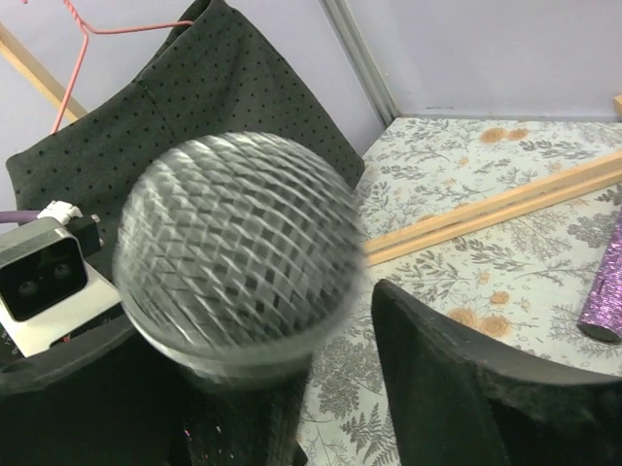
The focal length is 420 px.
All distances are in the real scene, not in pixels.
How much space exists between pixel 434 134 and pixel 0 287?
749 mm

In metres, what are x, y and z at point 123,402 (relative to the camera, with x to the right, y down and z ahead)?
(-0.041, 0.037, 0.088)

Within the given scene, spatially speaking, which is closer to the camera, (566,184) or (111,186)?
(111,186)

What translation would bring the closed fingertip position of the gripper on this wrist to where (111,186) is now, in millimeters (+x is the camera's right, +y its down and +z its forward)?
(-209, -71, 299)

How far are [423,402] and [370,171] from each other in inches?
29.47

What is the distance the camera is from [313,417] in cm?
52.6

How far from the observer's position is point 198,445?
0.417 ft

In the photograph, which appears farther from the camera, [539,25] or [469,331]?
[539,25]

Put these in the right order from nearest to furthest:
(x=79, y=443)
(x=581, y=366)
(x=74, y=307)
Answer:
1. (x=79, y=443)
2. (x=74, y=307)
3. (x=581, y=366)

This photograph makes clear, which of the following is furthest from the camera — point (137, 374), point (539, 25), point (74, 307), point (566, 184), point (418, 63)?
point (418, 63)

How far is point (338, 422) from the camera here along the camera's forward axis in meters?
0.51

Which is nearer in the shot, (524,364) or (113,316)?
(524,364)

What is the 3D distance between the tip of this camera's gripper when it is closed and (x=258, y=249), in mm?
75

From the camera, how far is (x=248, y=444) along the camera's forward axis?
11.7cm

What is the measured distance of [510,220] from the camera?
22.90 inches

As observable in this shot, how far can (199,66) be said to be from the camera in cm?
51.1

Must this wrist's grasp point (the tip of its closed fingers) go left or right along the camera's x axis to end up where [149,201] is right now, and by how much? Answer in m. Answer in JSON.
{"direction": "left", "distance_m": 0.021}

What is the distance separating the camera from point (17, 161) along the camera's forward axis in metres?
0.39

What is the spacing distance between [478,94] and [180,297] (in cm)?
79.2

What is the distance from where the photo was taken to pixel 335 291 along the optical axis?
8.2 cm

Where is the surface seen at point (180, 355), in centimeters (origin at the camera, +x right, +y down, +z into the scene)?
(-2.5, 2.4, 8.0)

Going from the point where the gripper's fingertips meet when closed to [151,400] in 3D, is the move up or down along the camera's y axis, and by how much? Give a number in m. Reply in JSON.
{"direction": "down", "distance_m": 0.023}

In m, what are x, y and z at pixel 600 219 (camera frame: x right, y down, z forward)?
(0.343, -0.016, 0.520)

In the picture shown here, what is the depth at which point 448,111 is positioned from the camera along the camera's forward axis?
82.8 centimetres

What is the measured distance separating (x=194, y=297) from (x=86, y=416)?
2.8 centimetres

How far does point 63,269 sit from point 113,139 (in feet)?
0.90

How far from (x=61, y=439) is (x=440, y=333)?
0.08 meters
